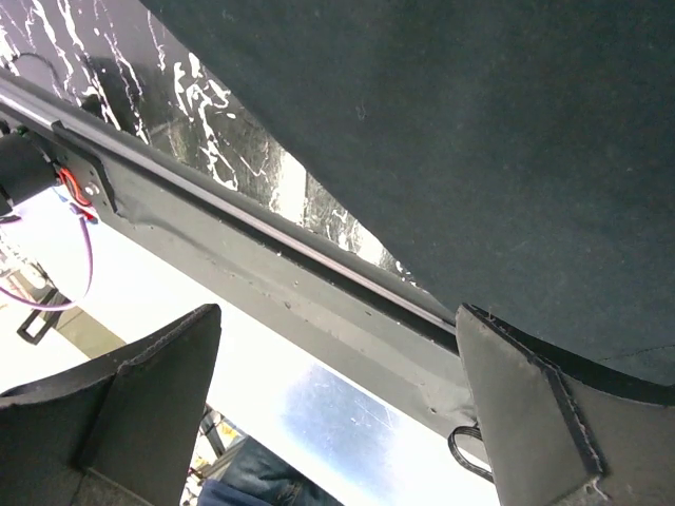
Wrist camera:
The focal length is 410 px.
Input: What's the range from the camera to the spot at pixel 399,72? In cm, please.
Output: 18.2 centimeters
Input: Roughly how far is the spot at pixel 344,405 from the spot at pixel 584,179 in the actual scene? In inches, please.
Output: 13.7 inches
